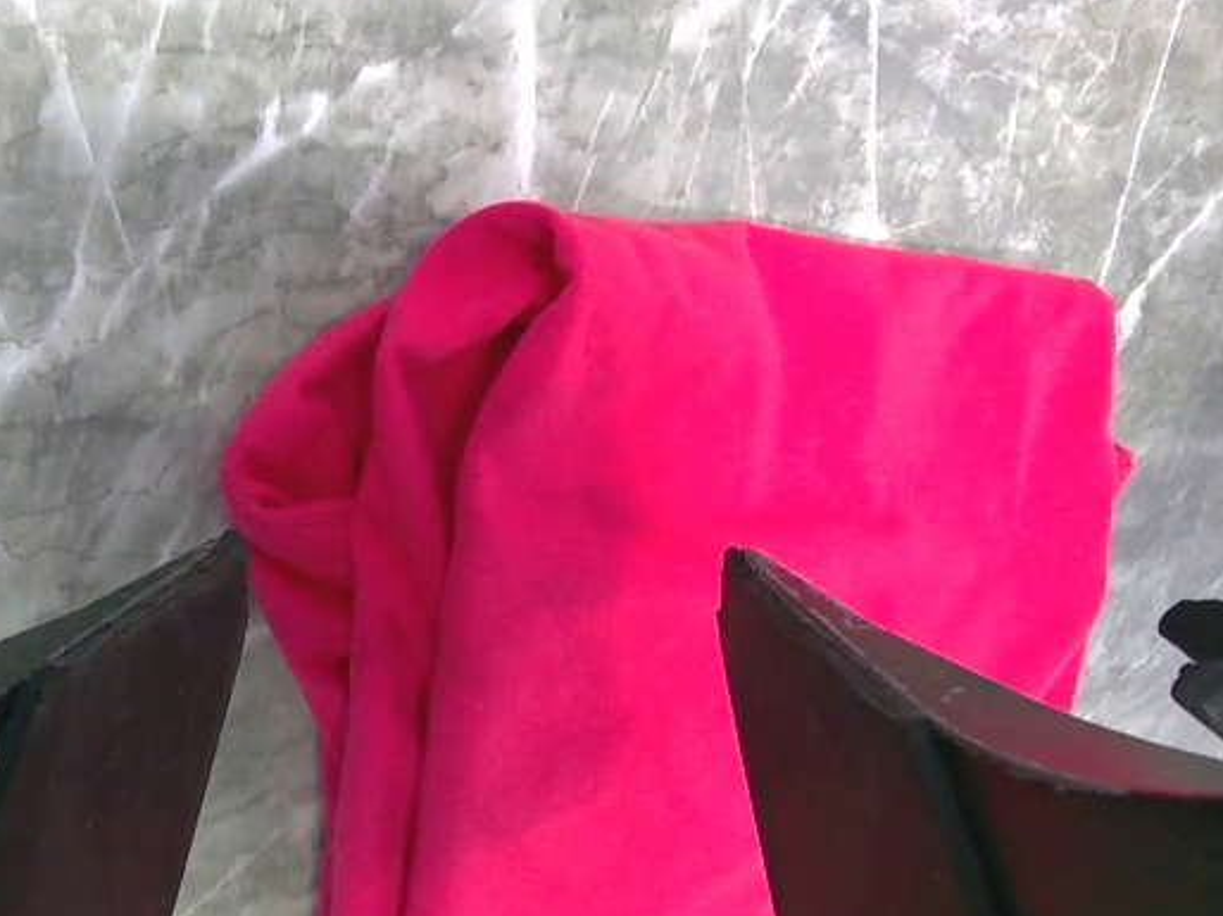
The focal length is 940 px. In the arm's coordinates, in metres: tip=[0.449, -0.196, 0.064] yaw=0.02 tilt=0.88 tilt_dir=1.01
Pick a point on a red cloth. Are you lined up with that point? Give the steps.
Red cloth: pixel (491, 493)
Where the gripper would land, going straight down: (430, 539)
Offset right in the image: about 0.011 m
Offset up in the image: about 0.008 m
Image right, in the arm's axes = (cos(yaw), sin(yaw)) = (cos(0.02), sin(0.02)) = (1.000, 0.020)
Image up, in the arm's axes = (-sin(yaw), cos(yaw)) = (-0.020, 1.000)
Move = offset right * image right + offset up * image up = 0.011 * (1.000, 0.020) + 0.008 * (-0.020, 1.000) = (0.011, 0.008) m
Target = tip + move = (0.449, -0.196) + (0.011, 0.008) = (0.460, -0.188) m
Distance to move = sqrt(0.011^2 + 0.008^2) = 0.014 m
Lined up (within 0.02 m)? 0.014 < 0.02, so yes
